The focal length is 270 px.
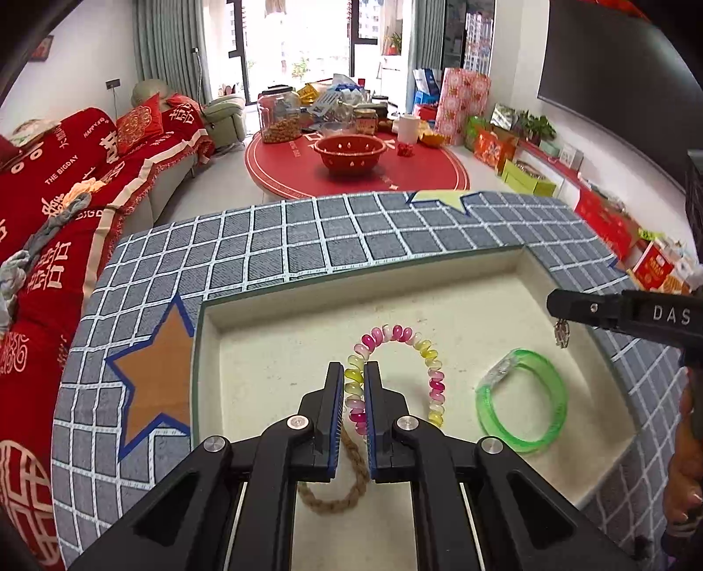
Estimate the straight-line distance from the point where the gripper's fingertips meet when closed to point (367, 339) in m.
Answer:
0.018

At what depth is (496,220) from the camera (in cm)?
30.8

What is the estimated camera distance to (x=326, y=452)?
0.065 meters

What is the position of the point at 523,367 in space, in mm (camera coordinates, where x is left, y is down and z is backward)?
(-129, 51, -175)

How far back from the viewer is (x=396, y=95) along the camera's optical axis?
288.7 centimetres

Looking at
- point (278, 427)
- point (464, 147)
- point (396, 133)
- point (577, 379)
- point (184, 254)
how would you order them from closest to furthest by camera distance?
point (278, 427) → point (577, 379) → point (184, 254) → point (396, 133) → point (464, 147)

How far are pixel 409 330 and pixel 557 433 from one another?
132mm

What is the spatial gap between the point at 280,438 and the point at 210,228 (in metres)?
0.304

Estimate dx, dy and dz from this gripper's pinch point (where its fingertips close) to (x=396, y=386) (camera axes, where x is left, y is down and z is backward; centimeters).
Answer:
(-2.7, 2.1, -3.8)

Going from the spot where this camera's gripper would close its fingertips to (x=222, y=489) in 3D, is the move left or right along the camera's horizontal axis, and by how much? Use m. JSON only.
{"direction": "left", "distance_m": 0.032}

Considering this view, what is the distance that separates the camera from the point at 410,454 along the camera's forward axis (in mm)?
66

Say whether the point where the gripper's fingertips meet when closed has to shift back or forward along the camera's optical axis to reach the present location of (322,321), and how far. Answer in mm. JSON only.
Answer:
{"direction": "forward", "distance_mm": 73}

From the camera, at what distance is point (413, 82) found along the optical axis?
2.299 m

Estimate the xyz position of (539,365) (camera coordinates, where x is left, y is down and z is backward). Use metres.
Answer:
(-0.140, 0.049, -0.168)

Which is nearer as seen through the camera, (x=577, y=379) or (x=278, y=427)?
(x=278, y=427)

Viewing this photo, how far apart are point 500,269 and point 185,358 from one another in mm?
288

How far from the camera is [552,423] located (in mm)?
141

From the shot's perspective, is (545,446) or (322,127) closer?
(545,446)

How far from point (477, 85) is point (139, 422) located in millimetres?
2717

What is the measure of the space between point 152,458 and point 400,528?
6.73 inches

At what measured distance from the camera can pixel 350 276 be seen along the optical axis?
19.6cm

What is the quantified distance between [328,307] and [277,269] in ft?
0.235

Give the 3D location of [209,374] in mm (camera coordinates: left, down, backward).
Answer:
(97, 49, -158)

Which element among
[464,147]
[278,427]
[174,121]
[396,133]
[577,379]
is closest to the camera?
[278,427]

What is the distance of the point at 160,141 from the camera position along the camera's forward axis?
1086 millimetres

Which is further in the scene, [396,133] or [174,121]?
[174,121]

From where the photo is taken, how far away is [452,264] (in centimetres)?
21.3
